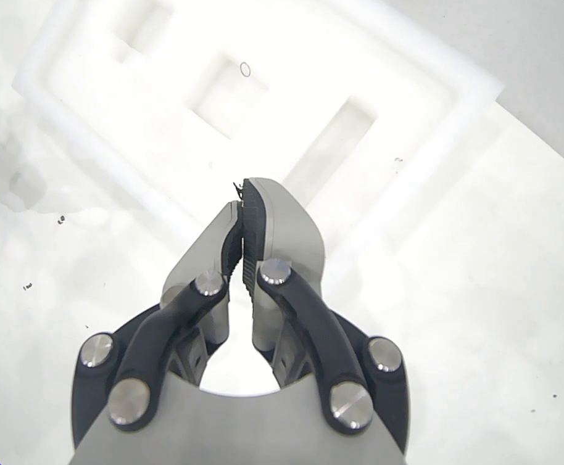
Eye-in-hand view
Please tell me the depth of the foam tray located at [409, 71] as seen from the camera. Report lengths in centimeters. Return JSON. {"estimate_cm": 18.2}
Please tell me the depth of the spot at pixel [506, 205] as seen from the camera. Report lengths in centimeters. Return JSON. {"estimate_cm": 21.8}
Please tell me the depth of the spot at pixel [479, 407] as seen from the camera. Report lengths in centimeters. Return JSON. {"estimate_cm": 23.8}
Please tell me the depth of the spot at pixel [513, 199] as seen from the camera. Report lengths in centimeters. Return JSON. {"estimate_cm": 21.7}
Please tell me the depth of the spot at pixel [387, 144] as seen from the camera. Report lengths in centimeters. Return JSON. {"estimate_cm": 19.1}
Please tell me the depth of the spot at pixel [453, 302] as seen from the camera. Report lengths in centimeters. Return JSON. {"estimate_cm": 23.1}
